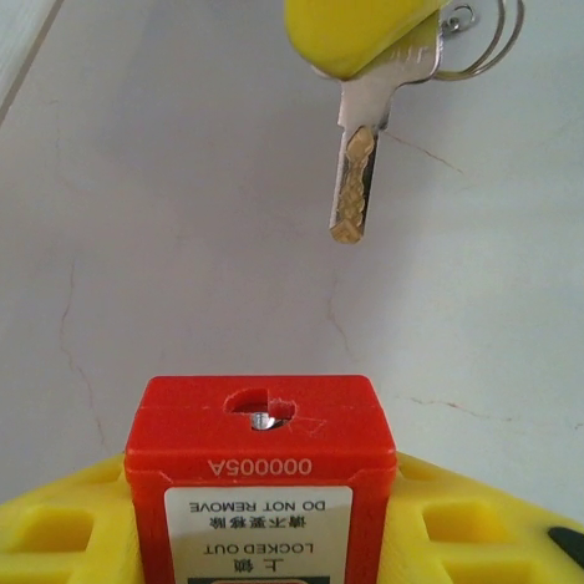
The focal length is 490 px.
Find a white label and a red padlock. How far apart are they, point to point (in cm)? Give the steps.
White label: pixel (255, 542), depth ~ 7.1 cm
Red padlock: pixel (260, 476), depth ~ 6.8 cm
Difference in the image plane ~ 1.1 cm
Depth difference = 7.1 - 6.8 = 0.3 cm
Total distance = sqrt(difference in the image plane**2 + depth difference**2) = sqrt(1.1**2 + 0.3**2) = 1.1 cm
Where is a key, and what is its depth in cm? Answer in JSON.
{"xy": [410, 61], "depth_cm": 8.9}
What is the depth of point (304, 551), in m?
0.072
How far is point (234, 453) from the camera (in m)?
0.067
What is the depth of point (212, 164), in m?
0.350
